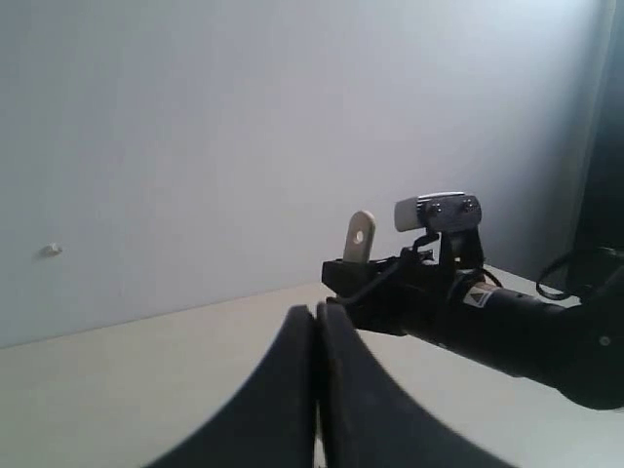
Question: Let me know the depth of pixel [529, 331]. Roughly is fine.
Answer: 0.30 metres.

Question: Verify: pixel [378, 90] has smaller depth from the camera than pixel [169, 199].
Answer: No.

Question: how much behind pixel [127, 394] is pixel [551, 23]
Roughly is fine.
Answer: 0.48 metres.

